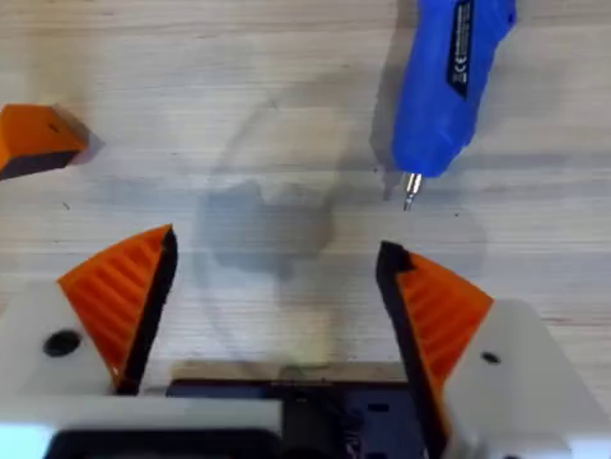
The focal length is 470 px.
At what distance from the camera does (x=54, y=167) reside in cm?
28.2

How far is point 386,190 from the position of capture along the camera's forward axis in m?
0.318

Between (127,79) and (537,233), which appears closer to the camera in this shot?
(127,79)

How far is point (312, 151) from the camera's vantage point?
1.019 feet

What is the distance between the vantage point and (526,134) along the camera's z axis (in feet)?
1.021

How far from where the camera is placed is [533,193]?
0.320 metres

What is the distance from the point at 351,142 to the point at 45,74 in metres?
0.208

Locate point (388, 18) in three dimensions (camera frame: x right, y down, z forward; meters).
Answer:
(0.052, -0.132, 0.293)

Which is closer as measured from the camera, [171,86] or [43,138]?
[43,138]

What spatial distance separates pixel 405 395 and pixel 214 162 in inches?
8.37

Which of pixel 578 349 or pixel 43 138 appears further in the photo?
pixel 578 349

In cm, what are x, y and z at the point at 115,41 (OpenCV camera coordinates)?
(-12.4, -12.2, 29.2)

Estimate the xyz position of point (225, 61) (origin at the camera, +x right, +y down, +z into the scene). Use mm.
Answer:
(-52, -108, 297)

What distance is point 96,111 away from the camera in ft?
0.990

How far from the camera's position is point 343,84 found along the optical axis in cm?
30.2

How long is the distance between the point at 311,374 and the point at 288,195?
13.4cm

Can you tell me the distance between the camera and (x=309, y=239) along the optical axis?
32.4cm

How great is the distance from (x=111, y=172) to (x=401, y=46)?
209 millimetres

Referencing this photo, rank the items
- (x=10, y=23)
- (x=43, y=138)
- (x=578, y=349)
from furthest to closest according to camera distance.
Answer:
(x=578, y=349)
(x=10, y=23)
(x=43, y=138)

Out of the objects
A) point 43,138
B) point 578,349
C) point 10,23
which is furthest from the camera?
point 578,349

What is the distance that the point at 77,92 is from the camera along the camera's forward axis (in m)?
0.299

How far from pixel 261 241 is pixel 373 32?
0.505 ft

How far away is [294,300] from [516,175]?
17.0cm
